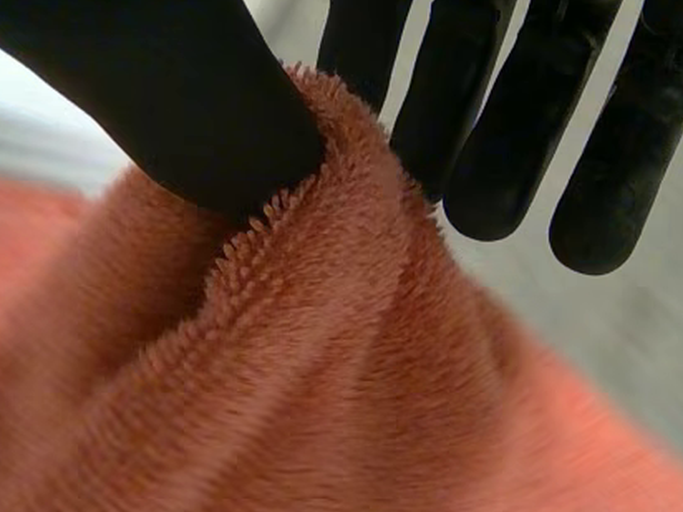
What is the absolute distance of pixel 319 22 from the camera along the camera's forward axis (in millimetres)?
734

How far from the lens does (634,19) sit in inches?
21.36

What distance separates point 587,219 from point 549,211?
49.2 cm

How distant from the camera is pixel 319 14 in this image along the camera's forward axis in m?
0.734

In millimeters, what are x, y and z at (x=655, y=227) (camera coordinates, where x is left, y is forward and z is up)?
(-265, 531, 24)

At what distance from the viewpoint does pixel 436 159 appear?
0.472 feet

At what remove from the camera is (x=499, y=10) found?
140 millimetres

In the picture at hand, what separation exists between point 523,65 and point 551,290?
48.8 cm

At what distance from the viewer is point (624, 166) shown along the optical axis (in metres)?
0.113

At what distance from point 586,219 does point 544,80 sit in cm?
2.9

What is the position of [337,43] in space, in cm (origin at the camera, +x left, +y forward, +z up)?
(0.1, 15.0, 4.9)

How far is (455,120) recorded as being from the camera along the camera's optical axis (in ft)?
0.466

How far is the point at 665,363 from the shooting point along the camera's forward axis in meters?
0.527
